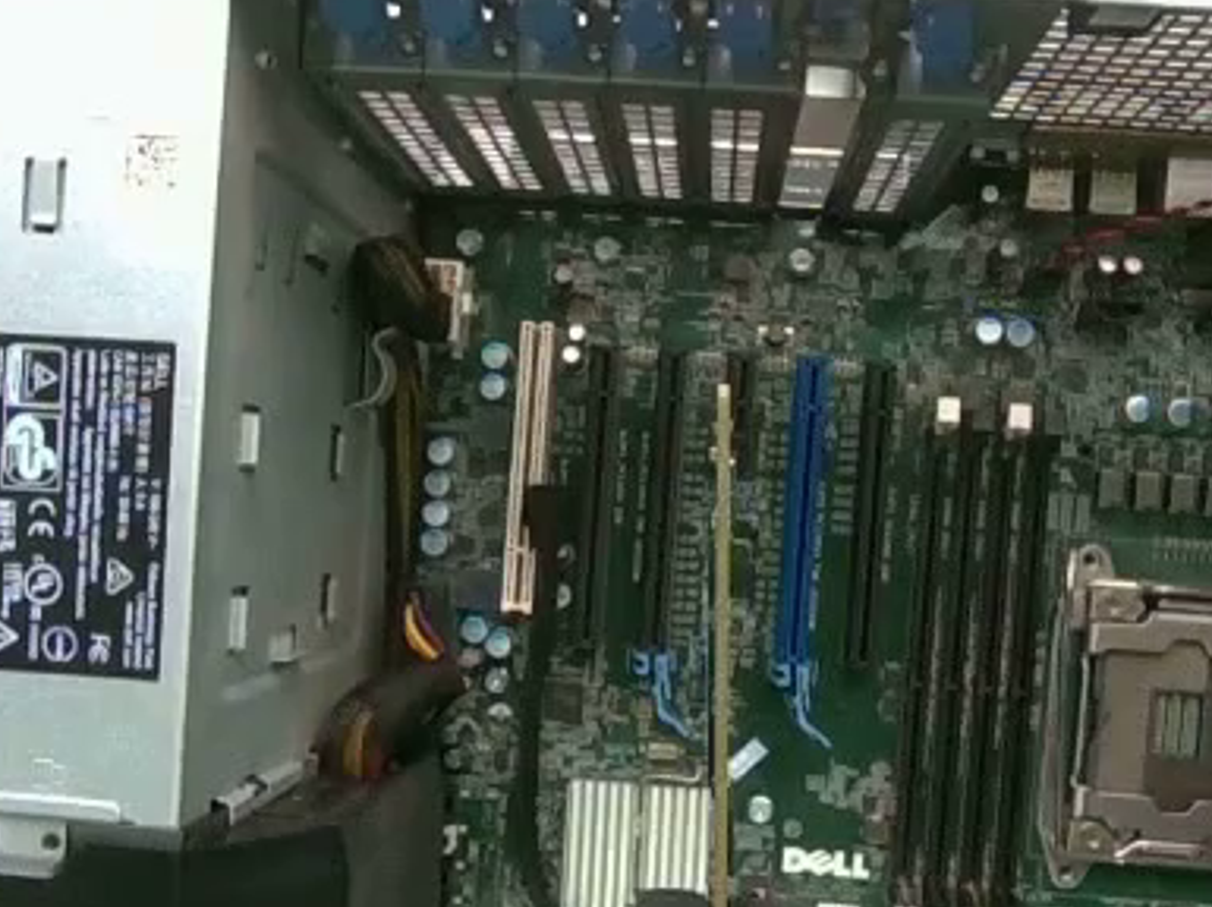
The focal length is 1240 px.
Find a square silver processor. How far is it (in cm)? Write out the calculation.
Pixel: (1178, 681)
Opposite edges: (1165, 866), (1188, 590)
Apparent size = √((1188 - 1165)² + (866 - 590)²) = 277 px
Real size ≈ 8.2 cm
Depth = focal length × real size / apparent size = 1240 × 8.2 / 277 = 36.7 cm
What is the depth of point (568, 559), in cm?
37.1
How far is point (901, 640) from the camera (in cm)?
37.1
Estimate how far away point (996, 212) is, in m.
0.36
